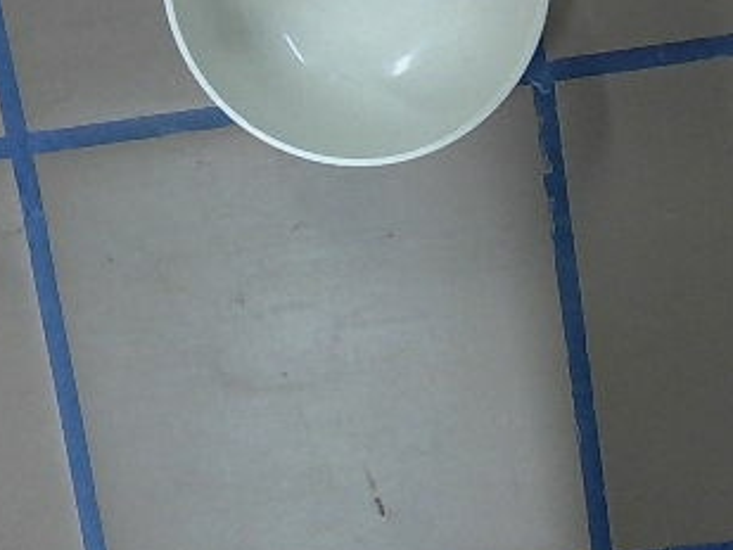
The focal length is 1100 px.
Estimate how far from the lens pixel (134, 162) is. (Unit: millimeters) Roughly is fine.

515

Work out how far pixel (53, 302) is from pixel (179, 290). (Unit: millimeters) Roughly is fine.

59

At what distance from the camera does pixel (722, 510) appear in millimeters? Roughly is fine.

522

Depth reading at pixel (179, 290) in millimeters? Roughly is fine.

525

1000 millimeters — is pixel (53, 302) closer than that to the camera?

Yes.

Is the separation between pixel (437, 380) and the camera under 800 millimeters?

Yes.

